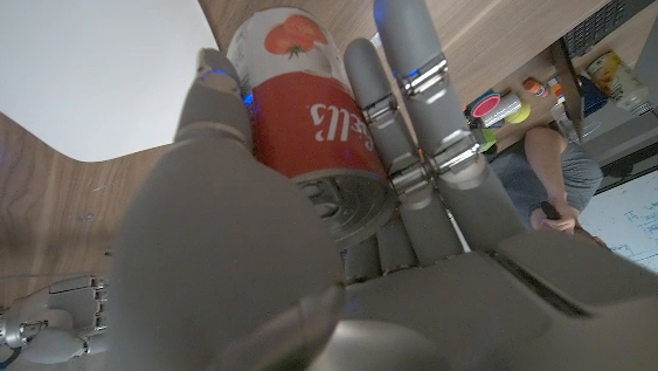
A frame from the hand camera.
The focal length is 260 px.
Please report the distance between the lens and the spot at pixel 71,207. Spell it out. Answer: Forty-one centimetres.
Point to a soup can. It may not be in the frame, in which case answer "missing". Answer: 304,111
From the camera's point of view, is the spot at pixel 393,110 or the spot at pixel 551,183 farther away? Answer: The spot at pixel 551,183.
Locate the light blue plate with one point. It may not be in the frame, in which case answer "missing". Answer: missing
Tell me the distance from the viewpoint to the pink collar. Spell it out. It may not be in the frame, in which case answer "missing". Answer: missing
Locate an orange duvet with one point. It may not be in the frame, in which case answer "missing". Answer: missing
